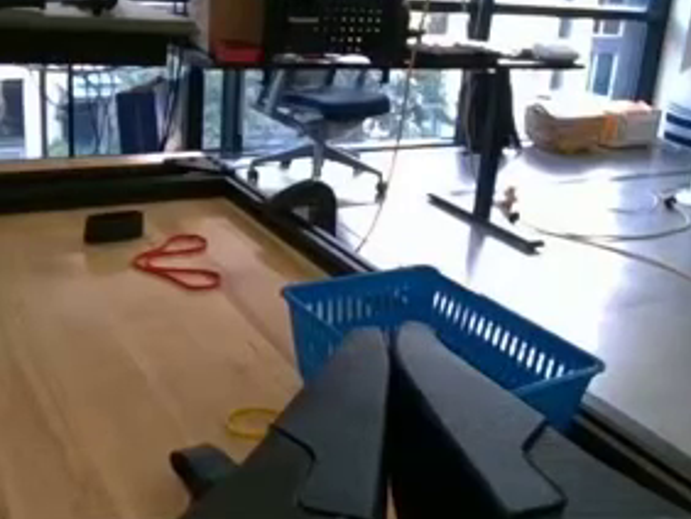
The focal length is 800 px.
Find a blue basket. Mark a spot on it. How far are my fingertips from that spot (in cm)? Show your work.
Where the fingertips would meet: at (395, 360), depth ≈ 10.9 cm
Blue basket: at (535, 356), depth ≈ 43.9 cm
Forward = object depth − fingertip depth = 43.9 − 10.9 = 33.0 cm
Right of the fingertips ≈ 10.9 cm
Down from the fingertips ≈ 5.4 cm
Distance = √(forward² + right² + down²) = √(33.0² + 10.9² + 5.4²) = 35.2 cm
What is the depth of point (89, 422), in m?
0.423
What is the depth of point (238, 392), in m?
0.461
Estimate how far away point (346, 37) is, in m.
2.344
